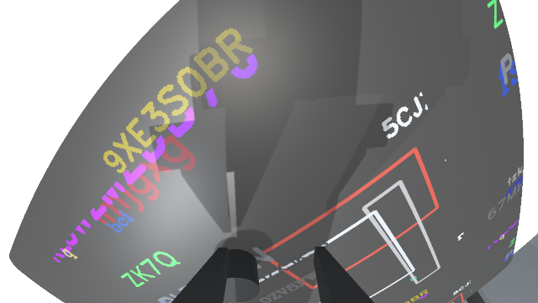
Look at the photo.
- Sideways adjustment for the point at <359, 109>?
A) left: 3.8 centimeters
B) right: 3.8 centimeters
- B
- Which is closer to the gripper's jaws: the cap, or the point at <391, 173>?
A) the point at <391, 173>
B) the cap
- B
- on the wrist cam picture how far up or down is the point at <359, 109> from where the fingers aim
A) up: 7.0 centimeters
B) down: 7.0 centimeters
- A
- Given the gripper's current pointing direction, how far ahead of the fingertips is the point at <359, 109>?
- 0.6 centimeters
